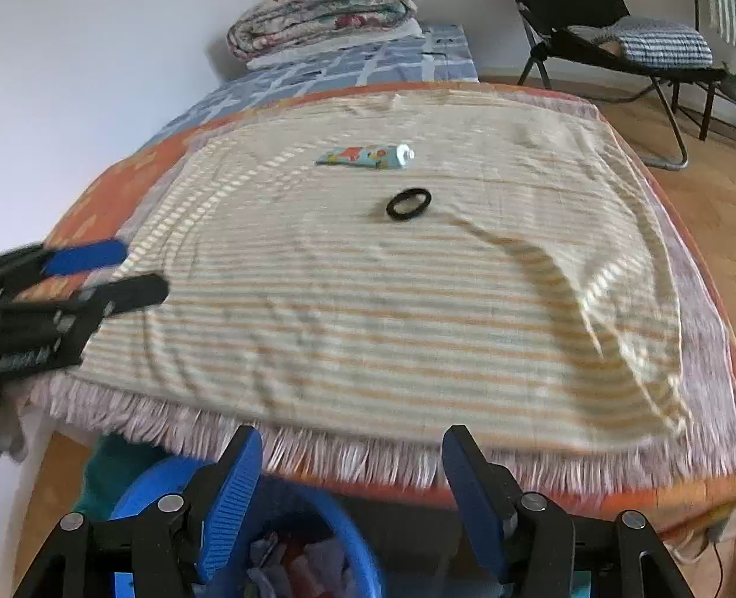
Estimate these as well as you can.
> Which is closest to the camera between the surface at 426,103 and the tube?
tube
